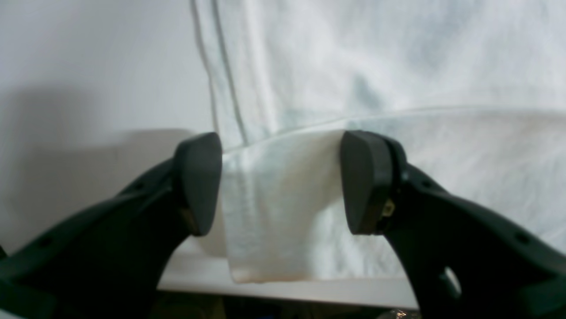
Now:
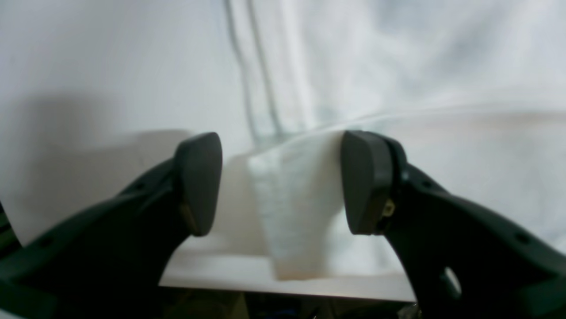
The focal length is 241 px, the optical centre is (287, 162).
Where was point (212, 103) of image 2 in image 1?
[178, 106]
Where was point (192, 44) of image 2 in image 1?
[159, 47]
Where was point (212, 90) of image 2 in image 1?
[179, 93]
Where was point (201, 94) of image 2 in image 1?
[168, 97]
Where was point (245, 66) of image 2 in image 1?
[211, 71]
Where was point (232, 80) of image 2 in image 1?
[198, 85]
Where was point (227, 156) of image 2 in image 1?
hidden
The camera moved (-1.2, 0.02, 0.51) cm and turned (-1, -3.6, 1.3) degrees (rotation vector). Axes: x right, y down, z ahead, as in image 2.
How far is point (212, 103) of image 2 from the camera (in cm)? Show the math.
Same point in image 1: (178, 106)
Lens distortion: small
Corrected for the turn = (178, 106) rotated by (1, 3.6, -1.3) degrees = (194, 105)
Disparity in x = 194 - 212 = -18 px
Pixels from centre = 194 - 287 = -93 px
Depth = (focal length * move right - pixels from centre * move ahead) / disparity = (241 * (-1.2) - (-93) * 0.51) / (-18) = (-289.2 - (-47.43)) / (-18) = -241.77 / (-18) = 13.4 cm
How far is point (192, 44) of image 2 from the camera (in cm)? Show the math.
Same point in image 1: (159, 47)
Lens distortion: small
Corrected for the turn = (159, 47) rotated by (1, 3.6, -1.3) degrees = (174, 48)
Disparity in x = 174 - 192 = -18 px
Pixels from centre = 174 - 287 = -113 px
Depth = (focal length * move right - pixels from centre * move ahead) / disparity = (241 * (-1.2) - (-113) * 0.51) / (-18) = (-289.2 - (-57.63)) / (-18) = -231.57 / (-18) = 12.9 cm
